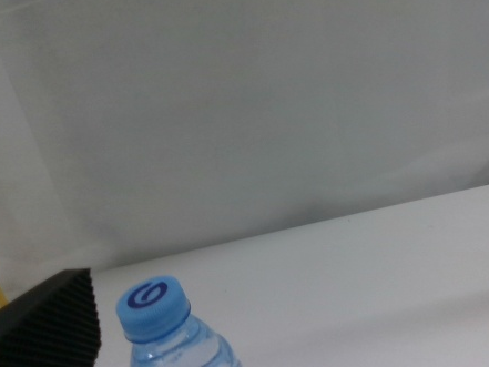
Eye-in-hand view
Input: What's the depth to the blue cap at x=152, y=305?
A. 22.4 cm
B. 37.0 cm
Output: A
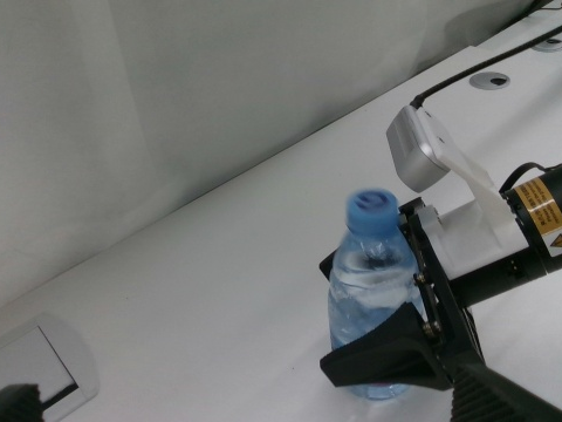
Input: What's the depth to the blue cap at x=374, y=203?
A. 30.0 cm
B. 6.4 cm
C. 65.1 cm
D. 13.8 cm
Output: A
